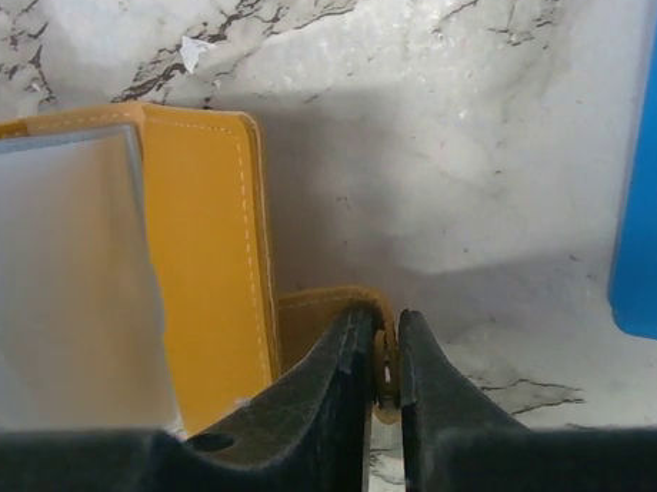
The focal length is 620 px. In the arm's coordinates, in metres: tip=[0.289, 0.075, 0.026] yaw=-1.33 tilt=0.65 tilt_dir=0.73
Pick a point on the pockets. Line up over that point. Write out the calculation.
Pockets: at (13, 270)
Spot straight below the gripper: (398, 309)
Gap right in the picture ≈ -0.084 m
Gap up in the picture ≈ 0.013 m
Picture right, in the arm's axes = (cos(yaw), sin(yaw)) = (cos(-1.33), sin(-1.33)) = (0.238, -0.971)
Picture up, in the arm's axes = (-sin(yaw), cos(yaw)) = (0.971, 0.238)
Move = gap right · picture right + gap up · picture up = -0.084 · (0.238, -0.971) + 0.013 · (0.971, 0.238) = (-0.007, 0.085) m
Goal = tip + move = (0.289, 0.075) + (-0.007, 0.085) = (0.282, 0.160) m
Distance to move = √((-0.007)² + 0.085²) = 0.085 m
Lined up to begin with (within 0.02 m)? 0.085 ≥ 0.02, so no
